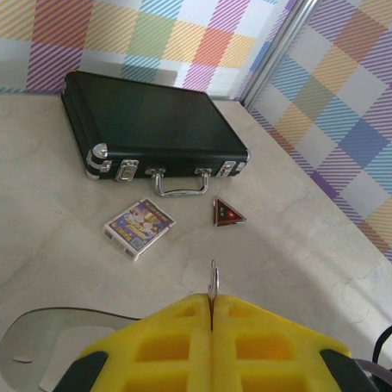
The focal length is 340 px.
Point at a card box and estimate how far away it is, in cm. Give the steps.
Position in the image: (139, 226)
Opposite edges: (125, 210), (154, 242)
Span in pixels = sqrt((154 - 125)**2 + (242 - 210)**2) = 43 px
Real span ~ 6.1 cm
Distance from the camera = focal length * real span / span in pixels = 340 * 6.1 / 43 = 48.2 cm
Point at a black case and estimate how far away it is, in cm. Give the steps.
Position in the image: (153, 120)
Opposite edges: (70, 124), (250, 156)
Span in pixels = sqrt((250 - 70)**2 + (156 - 124)**2) = 183 px
Real span ~ 31.5 cm
Distance from the camera = focal length * real span / span in pixels = 340 * 31.5 / 183 = 58.5 cm
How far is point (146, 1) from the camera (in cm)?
61.2
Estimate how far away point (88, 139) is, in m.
0.484
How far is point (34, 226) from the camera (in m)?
0.410
